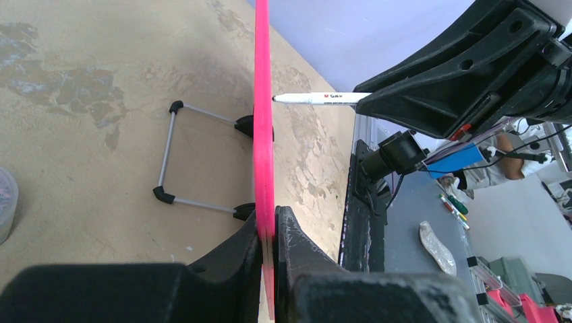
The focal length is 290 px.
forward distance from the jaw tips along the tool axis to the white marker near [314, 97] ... 11 centimetres
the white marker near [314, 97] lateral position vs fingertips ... right: 3 centimetres
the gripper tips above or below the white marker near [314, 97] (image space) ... below
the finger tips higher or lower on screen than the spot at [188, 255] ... higher
